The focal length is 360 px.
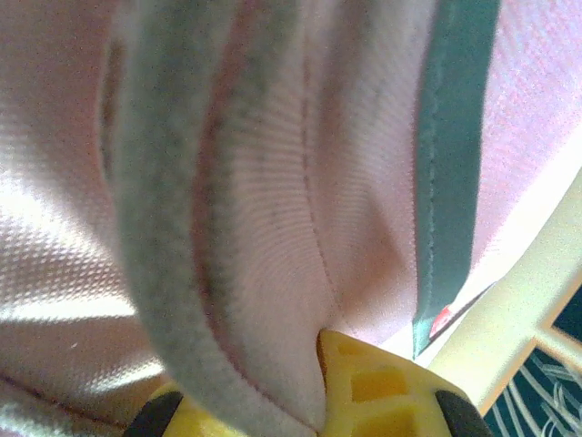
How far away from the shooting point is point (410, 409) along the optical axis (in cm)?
6.1

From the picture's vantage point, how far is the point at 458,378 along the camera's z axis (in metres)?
0.670

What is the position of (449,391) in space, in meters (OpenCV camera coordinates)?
(0.029, 0.031, 0.065)

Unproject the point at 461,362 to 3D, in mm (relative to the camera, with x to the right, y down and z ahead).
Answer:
(326, 269, 676)

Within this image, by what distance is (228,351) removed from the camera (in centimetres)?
6.2

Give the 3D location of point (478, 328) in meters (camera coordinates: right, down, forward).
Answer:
(0.361, 0.205, 0.680)

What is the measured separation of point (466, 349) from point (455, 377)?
0.057 metres

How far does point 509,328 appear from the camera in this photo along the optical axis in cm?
65.8

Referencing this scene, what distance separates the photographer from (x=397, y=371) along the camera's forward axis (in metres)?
0.072

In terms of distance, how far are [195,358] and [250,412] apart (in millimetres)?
12

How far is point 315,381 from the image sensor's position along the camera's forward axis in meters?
0.075

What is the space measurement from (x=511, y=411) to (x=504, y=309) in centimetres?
17.3

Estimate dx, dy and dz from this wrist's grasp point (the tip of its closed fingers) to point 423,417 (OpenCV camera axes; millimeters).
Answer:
(21, -1, -34)

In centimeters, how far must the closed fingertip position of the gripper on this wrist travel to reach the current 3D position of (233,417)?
3.9

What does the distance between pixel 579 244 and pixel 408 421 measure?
0.775 meters

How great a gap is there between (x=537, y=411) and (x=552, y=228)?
326 mm

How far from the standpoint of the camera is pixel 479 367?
660 millimetres

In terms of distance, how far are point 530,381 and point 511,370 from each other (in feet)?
0.100

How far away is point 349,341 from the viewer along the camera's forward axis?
0.085m

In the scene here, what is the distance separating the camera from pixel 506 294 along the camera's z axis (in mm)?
676
